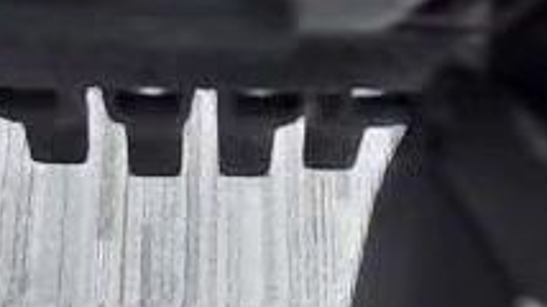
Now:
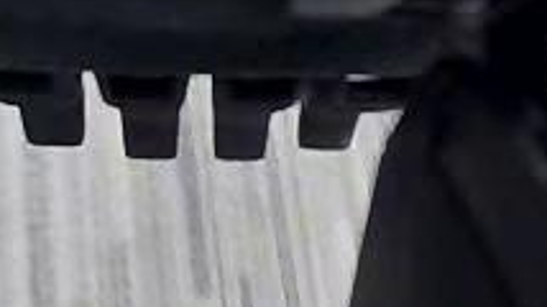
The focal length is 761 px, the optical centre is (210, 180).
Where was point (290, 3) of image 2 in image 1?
on the gripper
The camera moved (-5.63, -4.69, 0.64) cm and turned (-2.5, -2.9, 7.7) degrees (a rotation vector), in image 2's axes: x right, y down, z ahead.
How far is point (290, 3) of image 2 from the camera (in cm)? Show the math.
In image 1: it moves with the camera, so can't triangulate
Estimated depth: about 6.3 cm
